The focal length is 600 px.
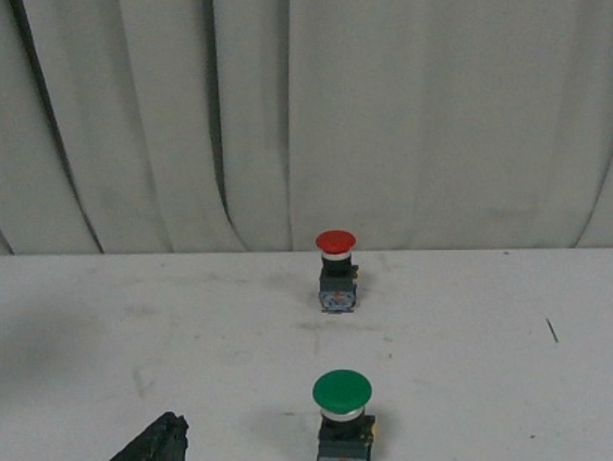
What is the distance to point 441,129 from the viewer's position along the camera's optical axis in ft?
1.99

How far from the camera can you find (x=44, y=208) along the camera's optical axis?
69.7 cm

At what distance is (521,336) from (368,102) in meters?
0.27

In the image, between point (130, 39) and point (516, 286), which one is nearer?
point (130, 39)

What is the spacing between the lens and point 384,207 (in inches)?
26.14

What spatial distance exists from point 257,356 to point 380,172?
237 millimetres

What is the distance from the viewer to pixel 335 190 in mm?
654

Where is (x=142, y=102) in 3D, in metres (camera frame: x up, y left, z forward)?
(0.124, 0.158, 0.607)

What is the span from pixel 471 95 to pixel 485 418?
311mm

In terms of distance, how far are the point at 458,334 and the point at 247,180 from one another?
275 millimetres

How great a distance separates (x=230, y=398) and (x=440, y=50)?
36.8 cm

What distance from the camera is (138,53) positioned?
0.58 metres

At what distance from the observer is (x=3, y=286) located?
2.222 feet

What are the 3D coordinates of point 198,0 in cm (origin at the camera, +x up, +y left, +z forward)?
(20.6, 9.6, 56.3)

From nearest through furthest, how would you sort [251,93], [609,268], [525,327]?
[525,327] < [251,93] < [609,268]

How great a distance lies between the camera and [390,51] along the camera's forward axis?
1.866ft

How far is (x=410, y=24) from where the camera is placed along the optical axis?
555 millimetres

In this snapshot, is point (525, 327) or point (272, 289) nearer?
point (525, 327)

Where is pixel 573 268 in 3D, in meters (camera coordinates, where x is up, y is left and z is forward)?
(-0.042, -0.299, 0.642)

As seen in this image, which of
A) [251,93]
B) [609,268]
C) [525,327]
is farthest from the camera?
[609,268]

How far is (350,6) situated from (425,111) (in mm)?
123

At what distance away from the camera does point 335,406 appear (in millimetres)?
366
